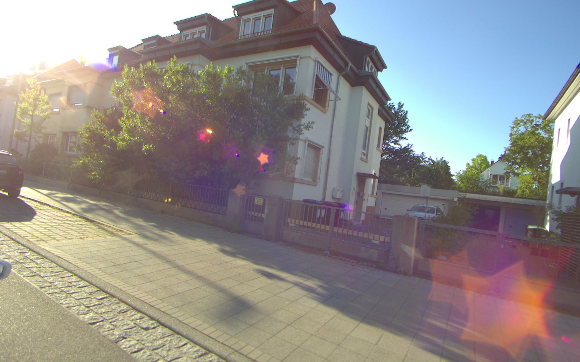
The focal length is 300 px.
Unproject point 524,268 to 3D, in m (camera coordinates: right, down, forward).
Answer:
(6.66, 2.17, 8.51)

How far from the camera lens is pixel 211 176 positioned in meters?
10.8

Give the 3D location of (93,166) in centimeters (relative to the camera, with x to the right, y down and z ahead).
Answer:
(-805, -89, 1211)

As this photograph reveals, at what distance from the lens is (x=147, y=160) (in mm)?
11847

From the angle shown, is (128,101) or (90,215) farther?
(128,101)

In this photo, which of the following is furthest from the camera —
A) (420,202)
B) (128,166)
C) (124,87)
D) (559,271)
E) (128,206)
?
(420,202)

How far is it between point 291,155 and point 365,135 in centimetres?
666

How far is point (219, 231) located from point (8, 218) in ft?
15.7

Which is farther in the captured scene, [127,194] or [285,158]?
[127,194]

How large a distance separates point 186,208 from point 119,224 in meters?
2.36

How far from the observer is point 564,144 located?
14.6m

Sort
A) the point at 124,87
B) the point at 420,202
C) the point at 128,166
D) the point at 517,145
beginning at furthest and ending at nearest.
the point at 517,145 → the point at 420,202 → the point at 128,166 → the point at 124,87

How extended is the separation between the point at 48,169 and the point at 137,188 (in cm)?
826

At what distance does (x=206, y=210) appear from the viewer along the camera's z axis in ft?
31.0

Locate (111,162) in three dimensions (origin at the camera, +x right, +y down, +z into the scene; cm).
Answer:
(-708, -100, 1173)

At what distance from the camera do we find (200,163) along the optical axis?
35.7 feet

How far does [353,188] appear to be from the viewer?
1483cm

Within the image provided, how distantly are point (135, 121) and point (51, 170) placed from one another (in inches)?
402

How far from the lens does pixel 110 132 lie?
12324 mm

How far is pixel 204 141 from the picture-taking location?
9.38 meters

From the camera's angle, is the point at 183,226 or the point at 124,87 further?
the point at 124,87

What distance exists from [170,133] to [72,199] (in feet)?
14.8

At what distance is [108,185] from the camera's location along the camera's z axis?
12.6 metres
